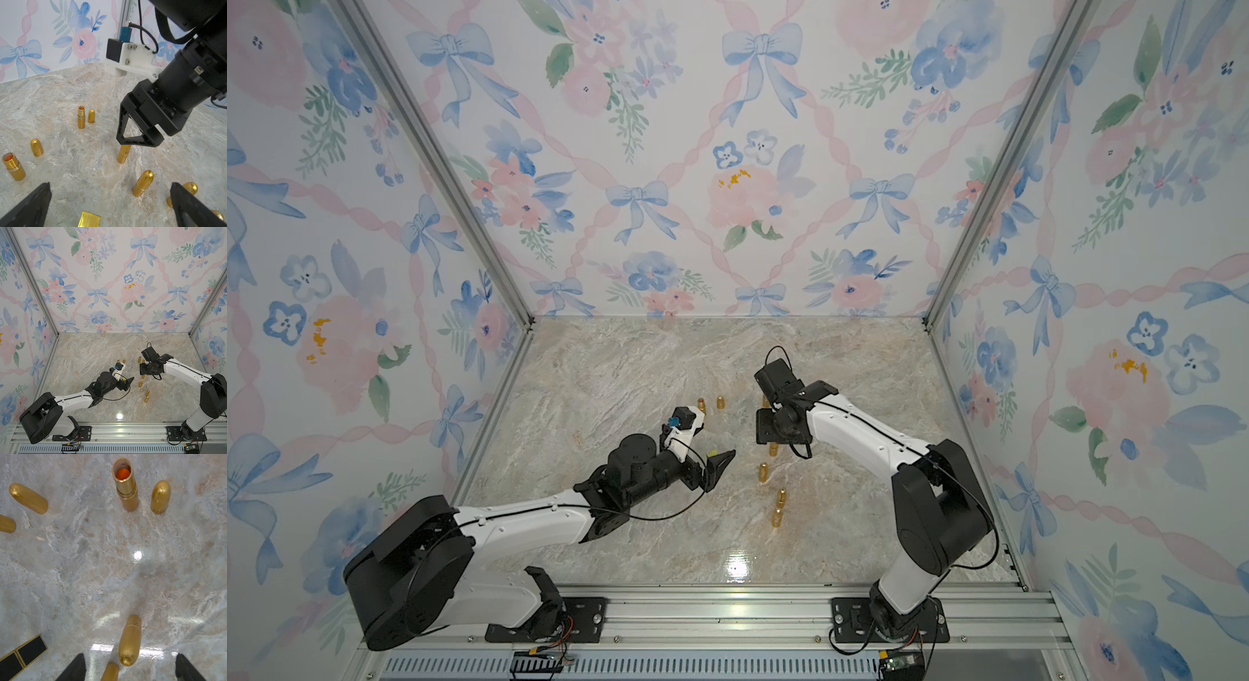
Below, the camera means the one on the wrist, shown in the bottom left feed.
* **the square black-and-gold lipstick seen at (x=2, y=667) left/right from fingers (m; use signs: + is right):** -0.128
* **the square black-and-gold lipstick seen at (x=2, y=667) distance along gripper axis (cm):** 2.4
